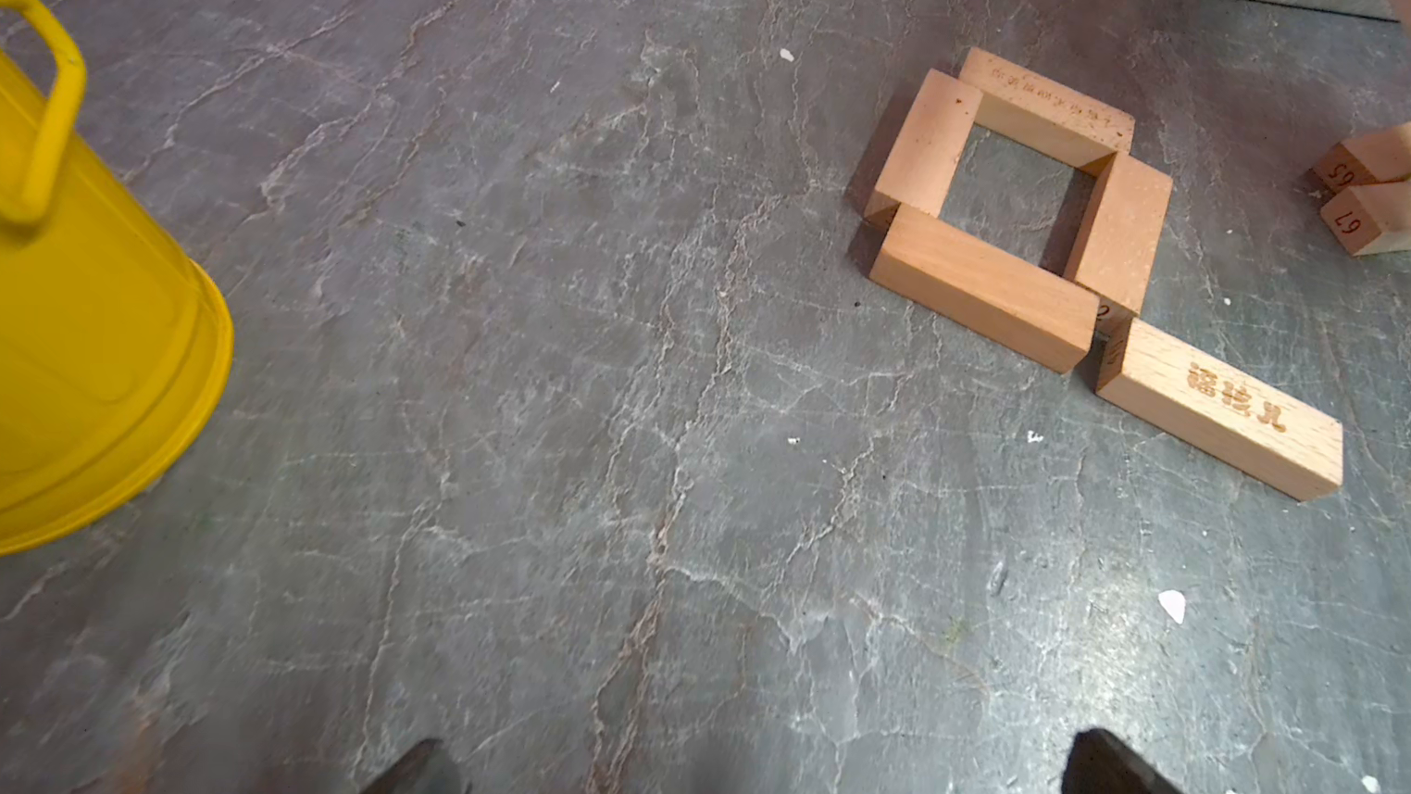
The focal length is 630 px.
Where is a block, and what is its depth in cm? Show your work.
Location: (1175, 386)
Opposite edges: (1205, 450), (1245, 373)
Apparent size = √((1245 - 1205)² + (450 - 373)²) = 87 px
Real size ≈ 2.9 cm
Distance = focal length × real size / apparent size = 630 × 2.9 / 87 = 21.0 cm
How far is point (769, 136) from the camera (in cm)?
24.9
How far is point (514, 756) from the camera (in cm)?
14.6
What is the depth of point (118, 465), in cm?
14.8
